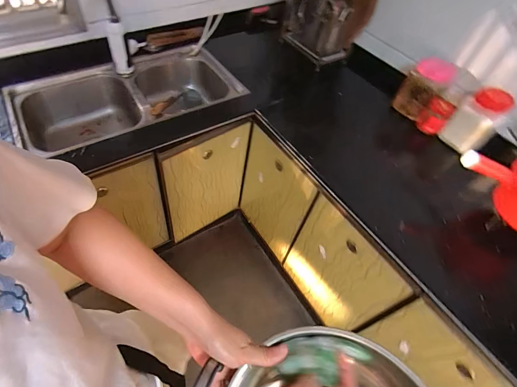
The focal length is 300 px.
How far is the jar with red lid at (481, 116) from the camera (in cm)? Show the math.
Edge pixels: (503, 89), (452, 149)
True size ~ 23.7 cm
Apparent size = sqrt((503 - 452)**2 + (149 - 89)**2) = 79 px
Distance = focal length * true size / apparent size = 300 * 23.7 / 79 = 90.0 cm
